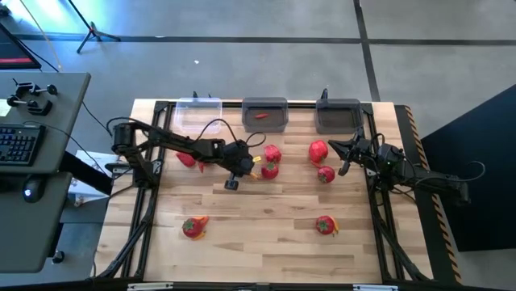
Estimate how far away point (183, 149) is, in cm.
78.3
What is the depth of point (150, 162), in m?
0.919
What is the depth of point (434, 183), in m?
0.847
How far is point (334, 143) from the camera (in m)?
0.909
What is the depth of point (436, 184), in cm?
85.5
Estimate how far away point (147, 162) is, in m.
0.915
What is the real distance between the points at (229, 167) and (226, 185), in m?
0.077
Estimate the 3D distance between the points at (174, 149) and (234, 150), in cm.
19.2
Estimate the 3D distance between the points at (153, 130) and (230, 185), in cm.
35.7
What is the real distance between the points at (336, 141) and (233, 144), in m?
0.365
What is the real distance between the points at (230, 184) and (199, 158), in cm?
17.8
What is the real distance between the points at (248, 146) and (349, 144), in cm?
36.9
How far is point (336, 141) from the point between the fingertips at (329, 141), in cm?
2.6
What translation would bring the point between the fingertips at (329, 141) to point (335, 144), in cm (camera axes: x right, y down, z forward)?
1.8, 1.2, -1.6
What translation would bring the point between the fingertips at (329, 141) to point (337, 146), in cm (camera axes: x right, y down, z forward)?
2.2, 2.0, -2.1
